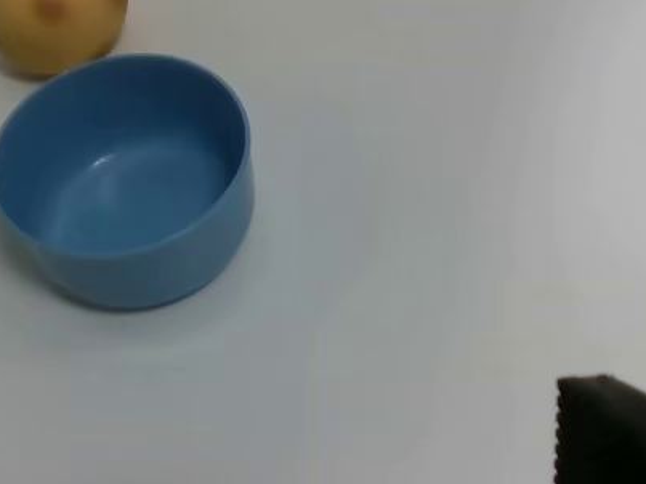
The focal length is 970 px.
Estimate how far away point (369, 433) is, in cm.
40.0
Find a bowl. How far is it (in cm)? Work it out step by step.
Location: (121, 181)
Edges: (121, 56), (121, 308)
Size in pixels = 308 - 56 = 252 px
Physical size ≈ 12.3 cm
Distance = focal length * physical size / size in pixels = 970 * 12.3 / 252 = 47.3 cm
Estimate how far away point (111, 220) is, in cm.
47.0
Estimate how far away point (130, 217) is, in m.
0.470
